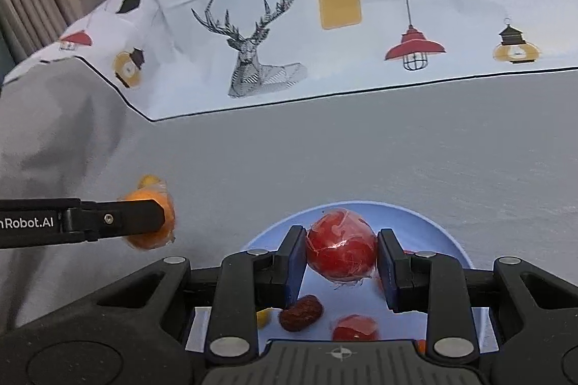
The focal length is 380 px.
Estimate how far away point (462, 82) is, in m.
0.442
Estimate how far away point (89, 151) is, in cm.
45.9
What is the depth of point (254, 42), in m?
0.576
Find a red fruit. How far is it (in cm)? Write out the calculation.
Position in the image: (342, 248)
Endpoints: (341, 209), (341, 283)
Apparent span = 283 - 209 = 74 px
Real span ≈ 2.8 cm
Distance = focal length × real span / apparent span = 380 × 2.8 / 74 = 14.4 cm
